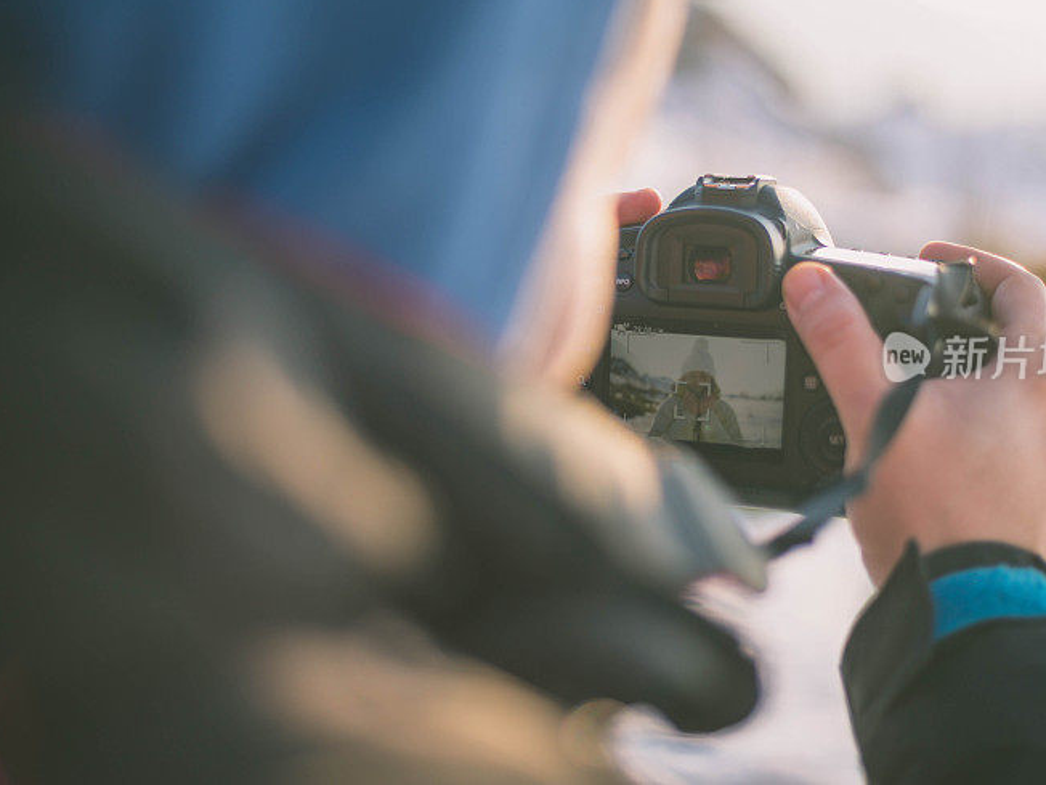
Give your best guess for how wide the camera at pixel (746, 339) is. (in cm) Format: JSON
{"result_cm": 14.0}
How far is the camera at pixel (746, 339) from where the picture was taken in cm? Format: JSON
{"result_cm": 53.3}
